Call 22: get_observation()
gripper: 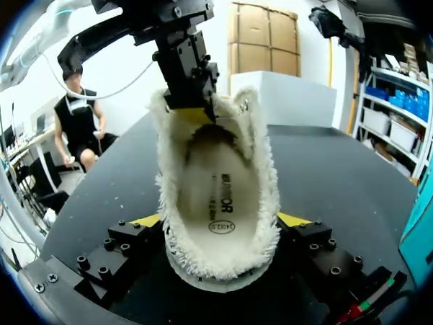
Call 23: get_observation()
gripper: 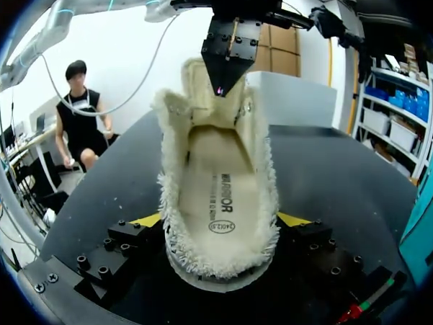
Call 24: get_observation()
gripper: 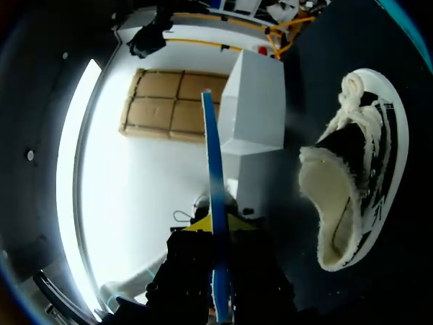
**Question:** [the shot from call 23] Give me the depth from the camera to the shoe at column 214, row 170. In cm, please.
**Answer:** 15.0 centimetres

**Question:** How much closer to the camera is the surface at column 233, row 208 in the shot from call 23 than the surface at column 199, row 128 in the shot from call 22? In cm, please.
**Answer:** 5.7 centimetres

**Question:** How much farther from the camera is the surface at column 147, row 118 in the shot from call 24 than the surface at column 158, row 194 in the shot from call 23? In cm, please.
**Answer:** 127.2 centimetres

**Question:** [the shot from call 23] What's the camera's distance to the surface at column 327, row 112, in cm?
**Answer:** 37.9 centimetres

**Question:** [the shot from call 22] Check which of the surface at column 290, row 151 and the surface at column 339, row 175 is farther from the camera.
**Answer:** The surface at column 290, row 151

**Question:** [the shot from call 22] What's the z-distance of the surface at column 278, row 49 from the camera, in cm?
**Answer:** 116.2 centimetres

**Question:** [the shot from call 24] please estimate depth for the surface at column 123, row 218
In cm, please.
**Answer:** 143.9 centimetres

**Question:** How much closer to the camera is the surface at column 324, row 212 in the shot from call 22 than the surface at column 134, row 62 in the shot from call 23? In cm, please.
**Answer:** 104.0 centimetres

